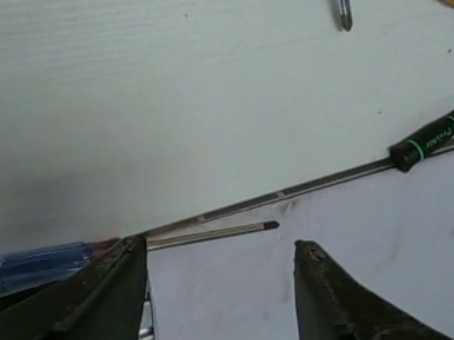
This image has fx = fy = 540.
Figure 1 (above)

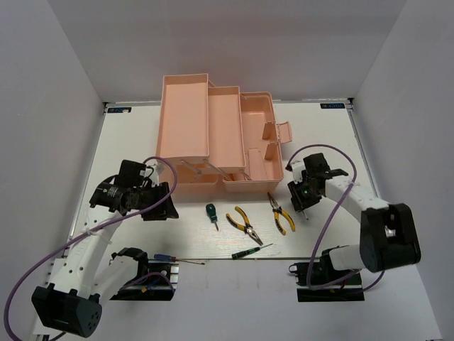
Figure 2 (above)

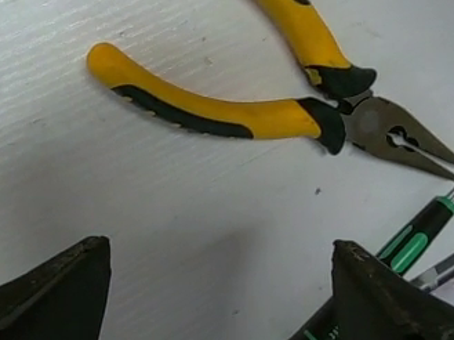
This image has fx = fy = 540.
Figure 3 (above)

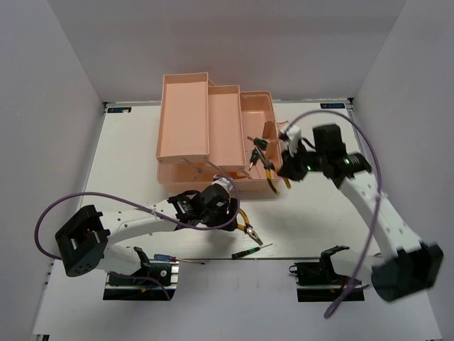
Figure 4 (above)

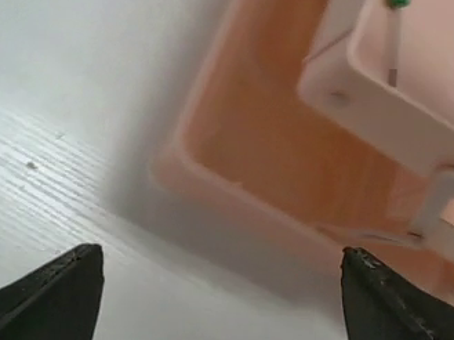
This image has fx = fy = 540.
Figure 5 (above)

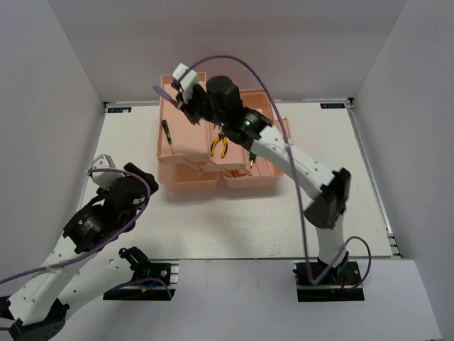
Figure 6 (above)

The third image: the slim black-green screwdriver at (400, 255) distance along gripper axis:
45 millimeters
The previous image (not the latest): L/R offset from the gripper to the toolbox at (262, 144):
right: 25 millimeters
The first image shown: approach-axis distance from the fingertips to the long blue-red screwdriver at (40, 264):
65 millimeters
